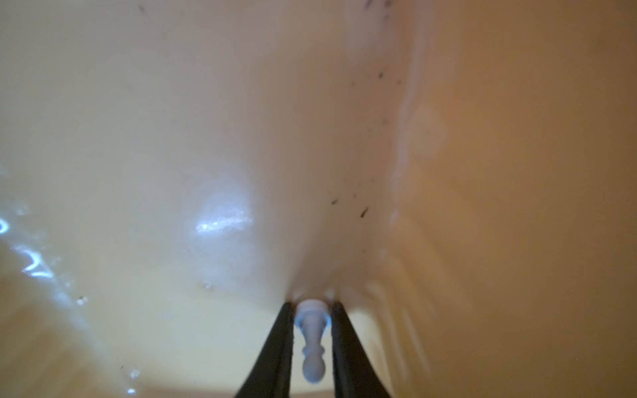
From the viewpoint of this photo, the white pawn at 312,341 is 9 centimetres away.
From the viewpoint of this photo, the tub floor at 172,138 is 7 centimetres away.
From the viewpoint of this photo, the point at 163,237 is 8 centimetres away.
From the viewpoint of this photo, the point at 296,350 is 11 centimetres away.
From the viewpoint of this photo, the point at 331,84 is 6 centimetres away.
From the viewpoint of this photo, the point at 83,373 is 11 centimetres away.
The camera sees the point at 349,253 at a depth of 8 centimetres.
Looking through the camera, the point at 203,277 is about 9 centimetres away.
